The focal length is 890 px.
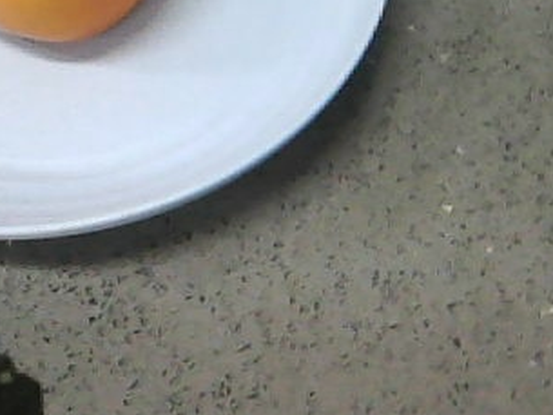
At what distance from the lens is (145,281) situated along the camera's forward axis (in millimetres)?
273

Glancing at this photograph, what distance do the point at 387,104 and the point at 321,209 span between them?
4.7cm

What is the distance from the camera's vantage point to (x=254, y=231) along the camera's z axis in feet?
0.920

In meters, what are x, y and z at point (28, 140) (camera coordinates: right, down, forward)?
(-0.081, -0.022, 0.293)

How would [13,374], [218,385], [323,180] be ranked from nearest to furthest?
1. [13,374]
2. [218,385]
3. [323,180]

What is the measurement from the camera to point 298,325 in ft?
0.867

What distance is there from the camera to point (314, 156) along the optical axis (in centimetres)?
29.3

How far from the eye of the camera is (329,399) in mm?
254

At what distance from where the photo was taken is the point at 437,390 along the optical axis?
0.835ft

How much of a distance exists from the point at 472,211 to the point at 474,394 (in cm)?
5.9

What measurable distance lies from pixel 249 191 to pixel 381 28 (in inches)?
3.23

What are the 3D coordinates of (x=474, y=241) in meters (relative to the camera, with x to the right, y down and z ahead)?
(0.061, 0.011, 0.276)

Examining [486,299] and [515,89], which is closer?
[486,299]

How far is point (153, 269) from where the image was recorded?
0.275 meters

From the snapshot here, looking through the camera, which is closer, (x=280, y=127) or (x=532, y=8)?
(x=280, y=127)

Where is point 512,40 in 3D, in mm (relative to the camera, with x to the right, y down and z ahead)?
(84, -59, 314)

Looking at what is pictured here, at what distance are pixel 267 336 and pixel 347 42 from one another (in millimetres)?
97

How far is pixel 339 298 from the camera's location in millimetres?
268

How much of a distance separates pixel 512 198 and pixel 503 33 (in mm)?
68

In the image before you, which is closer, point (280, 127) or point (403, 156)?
point (280, 127)

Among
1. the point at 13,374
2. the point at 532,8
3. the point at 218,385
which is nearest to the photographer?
the point at 13,374

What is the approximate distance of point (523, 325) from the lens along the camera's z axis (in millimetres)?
263

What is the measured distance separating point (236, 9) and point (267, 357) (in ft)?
0.420
